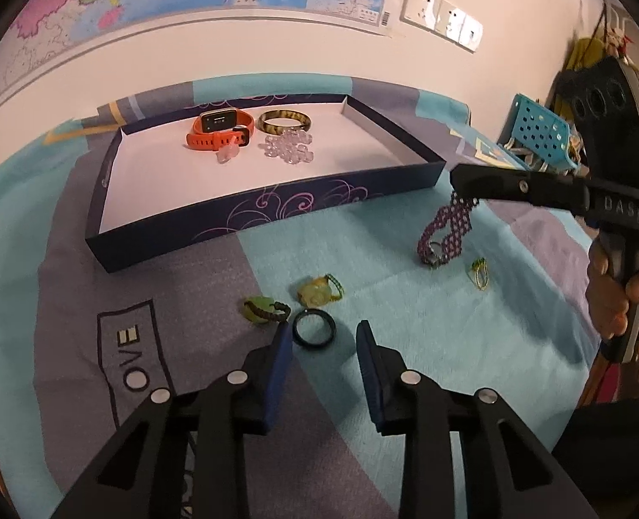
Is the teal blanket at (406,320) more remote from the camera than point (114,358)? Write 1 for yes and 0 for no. 1
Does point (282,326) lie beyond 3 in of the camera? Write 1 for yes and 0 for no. 1
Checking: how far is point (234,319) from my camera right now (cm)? about 12.8 cm
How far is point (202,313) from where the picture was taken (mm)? about 127 mm
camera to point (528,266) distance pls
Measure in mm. about 194 mm
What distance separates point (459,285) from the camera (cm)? about 16.6 cm
